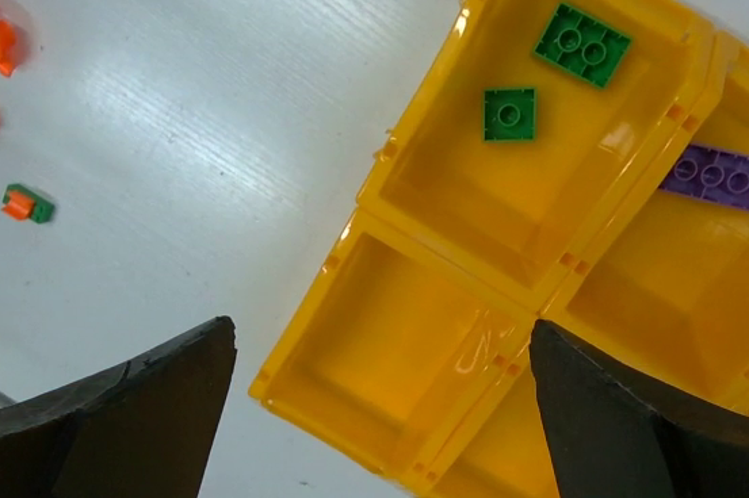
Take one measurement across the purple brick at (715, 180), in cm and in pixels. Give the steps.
Physical span ≈ 3.0 cm
Edges: (711, 200), (723, 150)
Span in the image = sqrt((723 - 711)^2 + (200 - 150)^2) = 51 px
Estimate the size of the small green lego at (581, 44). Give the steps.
Physical span ≈ 4.7 cm
Edges: (547, 27), (619, 64)
Span in the image = sqrt((619 - 547)^2 + (64 - 27)^2) = 81 px
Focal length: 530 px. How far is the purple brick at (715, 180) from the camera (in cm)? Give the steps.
Depth = focal length * physical span / span in the image = 530 * 3.0 / 51 = 31.2 cm
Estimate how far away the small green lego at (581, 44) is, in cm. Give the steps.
Depth = focal length * physical span / span in the image = 530 * 4.7 / 81 = 30.8 cm
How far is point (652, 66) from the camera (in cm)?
31.0
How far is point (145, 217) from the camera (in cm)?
39.2
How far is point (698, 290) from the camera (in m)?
0.35
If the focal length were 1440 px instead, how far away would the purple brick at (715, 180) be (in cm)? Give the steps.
Depth = focal length * physical span / span in the image = 1440 * 3.0 / 51 = 84.7 cm
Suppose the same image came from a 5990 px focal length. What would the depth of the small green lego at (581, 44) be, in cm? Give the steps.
Depth = focal length * physical span / span in the image = 5990 * 4.7 / 81 = 347.6 cm
